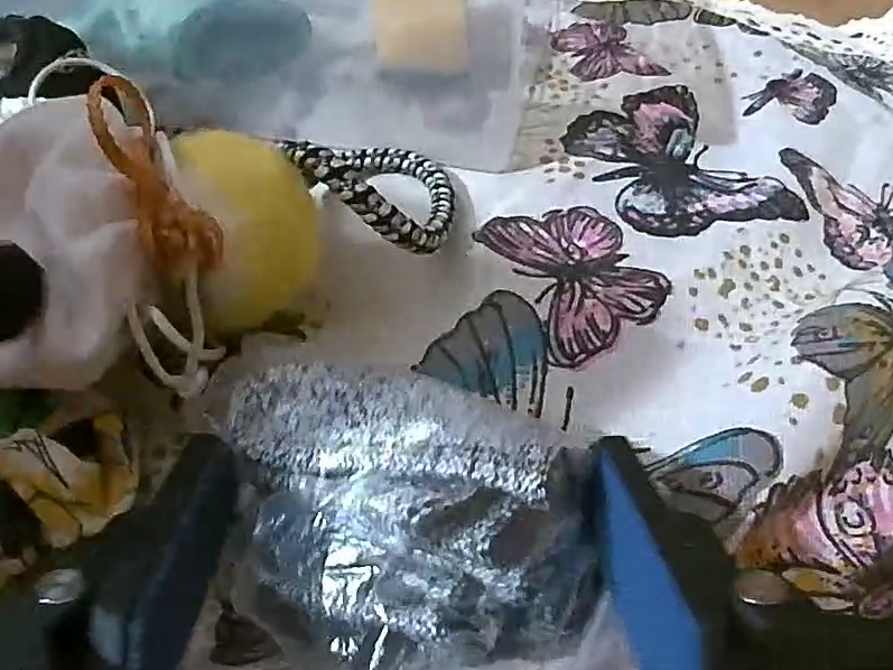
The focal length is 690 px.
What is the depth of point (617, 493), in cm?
9.8
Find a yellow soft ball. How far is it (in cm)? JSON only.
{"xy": [264, 210], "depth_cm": 14.3}
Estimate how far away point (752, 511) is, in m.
0.12
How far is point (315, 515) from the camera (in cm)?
10.5
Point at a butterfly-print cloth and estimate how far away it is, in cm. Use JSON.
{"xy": [856, 366], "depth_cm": 12.6}
